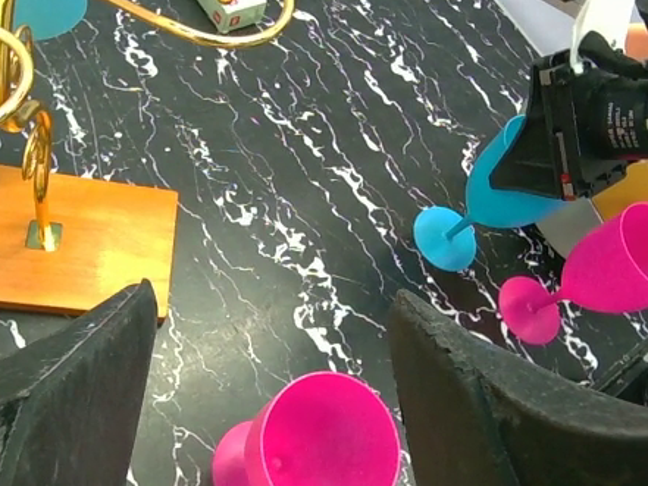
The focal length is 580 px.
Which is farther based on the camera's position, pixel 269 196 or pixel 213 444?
pixel 269 196

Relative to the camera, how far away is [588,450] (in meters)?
0.057

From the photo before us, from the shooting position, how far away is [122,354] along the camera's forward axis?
0.119 metres

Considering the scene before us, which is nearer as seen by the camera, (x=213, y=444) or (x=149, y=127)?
(x=213, y=444)

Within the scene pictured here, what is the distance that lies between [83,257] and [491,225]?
1.174 ft

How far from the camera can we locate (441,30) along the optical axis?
77.4 centimetres

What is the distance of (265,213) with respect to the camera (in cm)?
56.0

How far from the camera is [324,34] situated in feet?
2.272

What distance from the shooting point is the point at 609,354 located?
0.642 m

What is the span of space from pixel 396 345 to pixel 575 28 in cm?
31.6

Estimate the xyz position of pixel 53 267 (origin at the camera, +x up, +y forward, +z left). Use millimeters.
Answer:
(-20, 444, 216)

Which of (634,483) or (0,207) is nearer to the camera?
(634,483)

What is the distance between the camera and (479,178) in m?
0.512

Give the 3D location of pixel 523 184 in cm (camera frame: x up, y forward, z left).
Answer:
(4.6, 45.9, -15.4)

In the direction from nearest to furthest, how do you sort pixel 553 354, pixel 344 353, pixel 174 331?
pixel 174 331
pixel 344 353
pixel 553 354

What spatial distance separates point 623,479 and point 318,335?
1.576 ft

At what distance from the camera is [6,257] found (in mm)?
434

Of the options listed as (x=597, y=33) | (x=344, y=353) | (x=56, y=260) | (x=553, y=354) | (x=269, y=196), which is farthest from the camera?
(x=553, y=354)

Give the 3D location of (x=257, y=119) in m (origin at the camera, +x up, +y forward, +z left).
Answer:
(0.131, 0.604, 0.071)

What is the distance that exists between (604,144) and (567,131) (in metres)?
0.024

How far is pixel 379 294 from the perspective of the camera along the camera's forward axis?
569 mm

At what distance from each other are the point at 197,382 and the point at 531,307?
14.11 inches

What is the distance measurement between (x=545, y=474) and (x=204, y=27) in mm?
646
